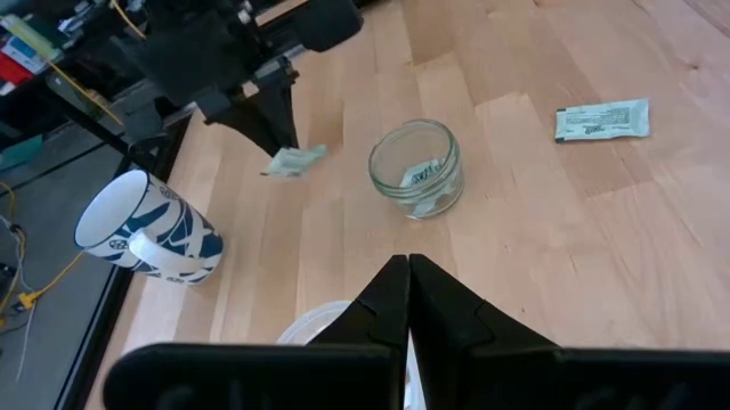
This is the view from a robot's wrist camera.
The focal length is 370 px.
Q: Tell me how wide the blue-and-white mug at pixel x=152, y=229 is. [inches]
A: 3 in
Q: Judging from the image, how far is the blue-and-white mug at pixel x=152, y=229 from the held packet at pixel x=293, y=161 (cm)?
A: 14 cm
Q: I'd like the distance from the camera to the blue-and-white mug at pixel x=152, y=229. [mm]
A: 314 mm
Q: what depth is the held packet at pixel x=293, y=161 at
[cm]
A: 30 cm
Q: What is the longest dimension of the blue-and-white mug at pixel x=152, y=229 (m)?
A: 0.13 m
